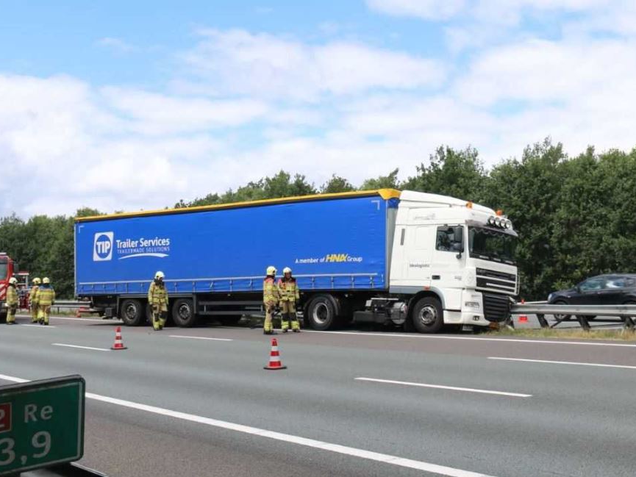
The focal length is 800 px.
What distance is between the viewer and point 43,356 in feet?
49.9

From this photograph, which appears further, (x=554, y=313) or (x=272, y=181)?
(x=272, y=181)

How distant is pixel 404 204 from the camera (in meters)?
20.5

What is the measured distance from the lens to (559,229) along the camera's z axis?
45.2m

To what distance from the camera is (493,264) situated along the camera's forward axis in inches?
785

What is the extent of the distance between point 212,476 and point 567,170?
175 ft

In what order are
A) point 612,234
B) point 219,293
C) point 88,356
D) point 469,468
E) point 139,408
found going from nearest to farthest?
point 469,468 < point 139,408 < point 88,356 < point 219,293 < point 612,234

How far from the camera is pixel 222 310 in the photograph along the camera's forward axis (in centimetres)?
2391

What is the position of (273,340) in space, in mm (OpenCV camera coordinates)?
(-687, 1591, 12387)

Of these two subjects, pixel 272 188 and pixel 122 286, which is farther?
pixel 272 188

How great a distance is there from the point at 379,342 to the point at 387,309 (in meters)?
3.25

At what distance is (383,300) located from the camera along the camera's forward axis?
20.5m

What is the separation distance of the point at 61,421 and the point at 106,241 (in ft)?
82.7

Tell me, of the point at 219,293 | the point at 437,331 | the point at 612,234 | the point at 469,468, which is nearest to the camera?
the point at 469,468

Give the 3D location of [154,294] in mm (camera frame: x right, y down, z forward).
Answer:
(-4852, 1661, 23668)

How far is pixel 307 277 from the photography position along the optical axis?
2155 centimetres

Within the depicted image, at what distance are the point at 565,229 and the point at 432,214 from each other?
1116 inches

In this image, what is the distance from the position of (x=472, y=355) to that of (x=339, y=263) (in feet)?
25.0

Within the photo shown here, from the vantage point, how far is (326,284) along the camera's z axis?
21155mm

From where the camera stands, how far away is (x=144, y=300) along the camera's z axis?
85.6ft

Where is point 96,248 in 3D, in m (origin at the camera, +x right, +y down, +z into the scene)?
(-7.54, 0.35, 27.15)

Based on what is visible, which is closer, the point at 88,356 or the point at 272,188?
the point at 88,356

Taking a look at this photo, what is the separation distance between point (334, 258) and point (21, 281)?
5031 centimetres
